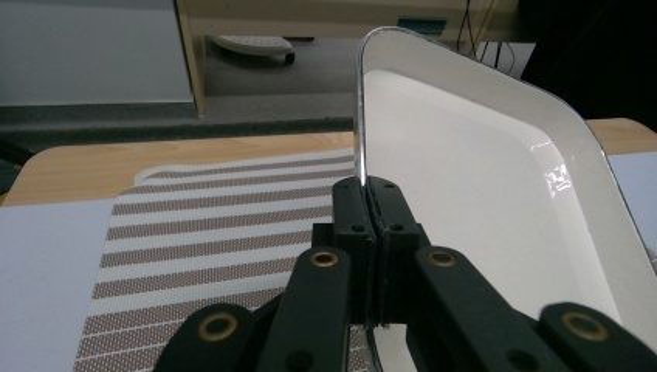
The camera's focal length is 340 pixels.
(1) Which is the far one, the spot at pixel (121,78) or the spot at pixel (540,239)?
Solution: The spot at pixel (121,78)
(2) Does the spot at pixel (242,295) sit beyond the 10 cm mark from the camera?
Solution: Yes
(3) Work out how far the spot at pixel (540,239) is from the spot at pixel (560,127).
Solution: 8.9 cm
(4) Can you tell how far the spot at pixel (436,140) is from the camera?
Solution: 20.3 cm
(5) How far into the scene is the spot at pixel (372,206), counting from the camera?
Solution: 9.4 cm
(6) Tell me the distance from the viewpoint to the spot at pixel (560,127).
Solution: 23.1 cm
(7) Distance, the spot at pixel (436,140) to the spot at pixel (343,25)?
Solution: 120.3 cm
